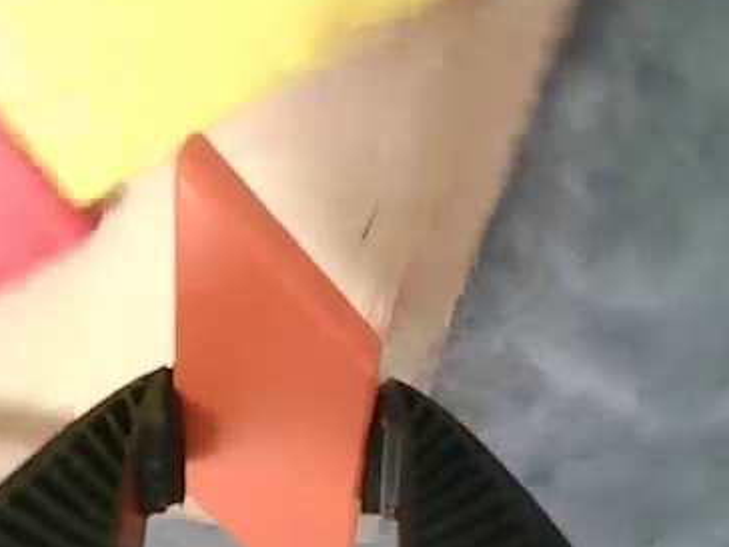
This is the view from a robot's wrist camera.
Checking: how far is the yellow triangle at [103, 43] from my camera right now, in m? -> Approx. 0.131m.
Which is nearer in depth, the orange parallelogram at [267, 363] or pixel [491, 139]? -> The orange parallelogram at [267, 363].
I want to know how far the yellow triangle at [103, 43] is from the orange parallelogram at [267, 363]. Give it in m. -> Approx. 0.054m.
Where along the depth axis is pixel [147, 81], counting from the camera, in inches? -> Approx. 5.3in.
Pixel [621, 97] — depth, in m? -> Approx. 0.149m.
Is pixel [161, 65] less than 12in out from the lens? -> Yes.
